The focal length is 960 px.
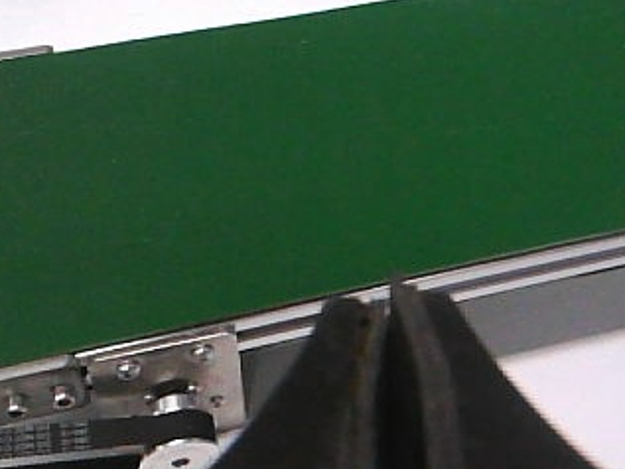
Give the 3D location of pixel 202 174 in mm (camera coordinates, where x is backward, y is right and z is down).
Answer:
(-374, -42, -23)

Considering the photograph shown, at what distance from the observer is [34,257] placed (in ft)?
1.157

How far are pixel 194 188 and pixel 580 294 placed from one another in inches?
6.11

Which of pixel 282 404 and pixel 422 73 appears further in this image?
pixel 422 73

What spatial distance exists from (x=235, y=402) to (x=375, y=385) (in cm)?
27.4

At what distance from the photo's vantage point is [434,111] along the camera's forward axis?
1.281ft

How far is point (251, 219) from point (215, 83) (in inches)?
2.92

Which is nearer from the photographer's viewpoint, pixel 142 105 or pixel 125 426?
pixel 125 426

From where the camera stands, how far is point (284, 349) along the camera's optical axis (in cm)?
35.4

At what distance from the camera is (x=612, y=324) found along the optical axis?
40.0 centimetres

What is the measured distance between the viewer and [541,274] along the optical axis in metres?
0.358

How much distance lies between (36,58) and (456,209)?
19.0 centimetres

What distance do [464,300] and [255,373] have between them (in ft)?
0.266

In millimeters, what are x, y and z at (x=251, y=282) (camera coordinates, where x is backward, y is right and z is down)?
(-344, -21, 17)

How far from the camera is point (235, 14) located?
0.533 m

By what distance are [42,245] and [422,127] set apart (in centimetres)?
15.1

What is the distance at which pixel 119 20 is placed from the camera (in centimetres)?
53.2

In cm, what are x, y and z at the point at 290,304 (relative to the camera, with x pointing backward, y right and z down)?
(-33.9, -0.7, 2.4)

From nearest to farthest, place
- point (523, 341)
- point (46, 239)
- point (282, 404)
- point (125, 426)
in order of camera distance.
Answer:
1. point (282, 404)
2. point (125, 426)
3. point (46, 239)
4. point (523, 341)

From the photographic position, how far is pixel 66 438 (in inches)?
12.89

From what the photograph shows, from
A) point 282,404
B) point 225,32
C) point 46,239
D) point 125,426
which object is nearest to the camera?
point 282,404

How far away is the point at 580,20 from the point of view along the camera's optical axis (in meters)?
0.421
